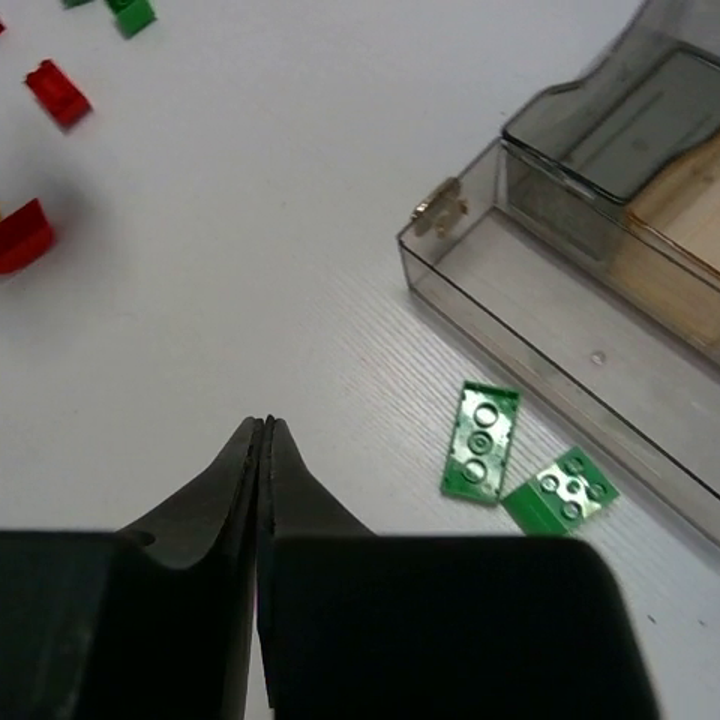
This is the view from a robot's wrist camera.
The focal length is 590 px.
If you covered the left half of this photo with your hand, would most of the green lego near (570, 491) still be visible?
yes

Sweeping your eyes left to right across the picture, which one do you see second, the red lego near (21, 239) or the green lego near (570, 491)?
the green lego

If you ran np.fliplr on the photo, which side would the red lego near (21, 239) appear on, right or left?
right

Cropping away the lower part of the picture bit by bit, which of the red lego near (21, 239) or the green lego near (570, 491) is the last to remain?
the red lego

